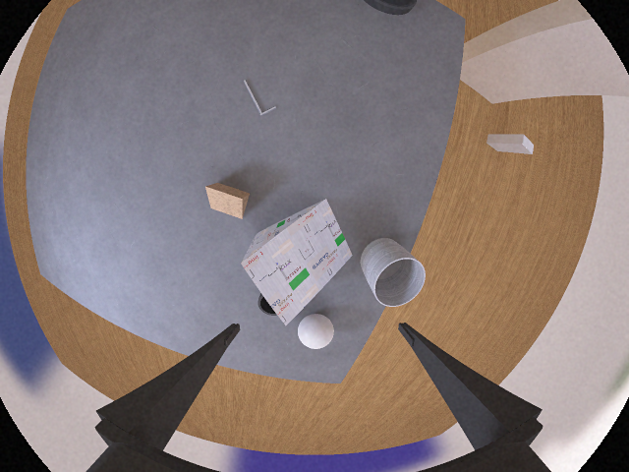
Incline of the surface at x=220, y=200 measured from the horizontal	48 deg
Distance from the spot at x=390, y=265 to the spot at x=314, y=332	151 mm
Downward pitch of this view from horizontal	70 deg
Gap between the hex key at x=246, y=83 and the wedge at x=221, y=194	99 mm
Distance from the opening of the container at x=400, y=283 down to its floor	66 mm
